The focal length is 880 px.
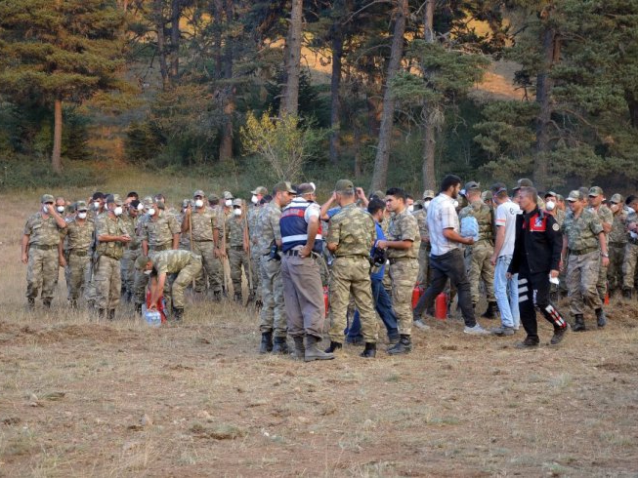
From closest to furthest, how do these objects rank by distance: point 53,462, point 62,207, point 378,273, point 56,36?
point 53,462 → point 378,273 → point 62,207 → point 56,36

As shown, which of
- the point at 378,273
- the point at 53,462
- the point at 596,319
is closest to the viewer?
the point at 53,462

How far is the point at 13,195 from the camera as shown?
131ft

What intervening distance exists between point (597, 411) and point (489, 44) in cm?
2930

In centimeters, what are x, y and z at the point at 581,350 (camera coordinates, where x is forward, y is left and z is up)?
(1171, -350, -149)

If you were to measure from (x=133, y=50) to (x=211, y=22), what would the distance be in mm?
6083

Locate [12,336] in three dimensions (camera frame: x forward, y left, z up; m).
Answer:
(13.08, 4.57, -1.45)

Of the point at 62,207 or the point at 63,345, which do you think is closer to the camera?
the point at 63,345

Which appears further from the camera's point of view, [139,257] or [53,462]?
[139,257]

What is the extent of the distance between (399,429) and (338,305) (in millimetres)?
3339

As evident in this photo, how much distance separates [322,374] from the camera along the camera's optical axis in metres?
10.2

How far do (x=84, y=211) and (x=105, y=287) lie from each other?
1838mm

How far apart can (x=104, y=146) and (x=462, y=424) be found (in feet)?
146

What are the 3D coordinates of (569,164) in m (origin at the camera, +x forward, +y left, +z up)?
(31.87, -9.07, 2.71)

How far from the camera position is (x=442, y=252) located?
1298 cm

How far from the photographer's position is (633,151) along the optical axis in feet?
108

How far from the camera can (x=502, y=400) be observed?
8.80 meters

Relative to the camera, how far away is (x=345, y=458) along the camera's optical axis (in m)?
6.95

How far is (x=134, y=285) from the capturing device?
55.9 feet

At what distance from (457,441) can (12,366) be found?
5.91 m

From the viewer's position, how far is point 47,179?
4198cm

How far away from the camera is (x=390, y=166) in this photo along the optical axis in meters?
40.3

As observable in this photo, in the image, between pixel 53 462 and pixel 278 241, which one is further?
pixel 278 241
